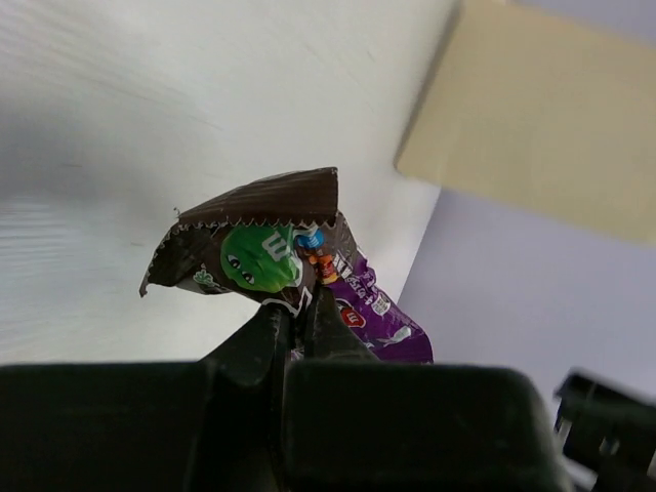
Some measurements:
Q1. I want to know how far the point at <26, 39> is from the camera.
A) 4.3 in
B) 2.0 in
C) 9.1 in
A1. A

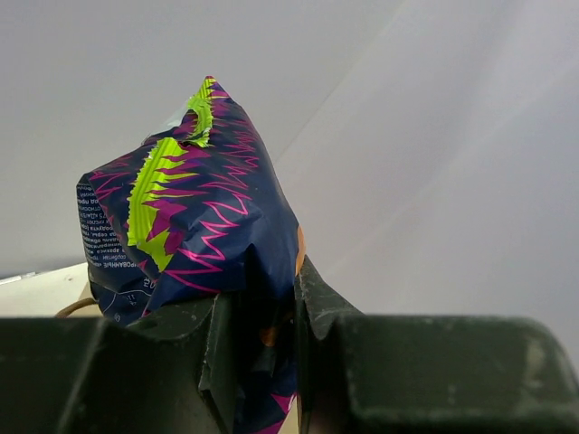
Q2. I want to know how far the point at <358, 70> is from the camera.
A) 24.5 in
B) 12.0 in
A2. A

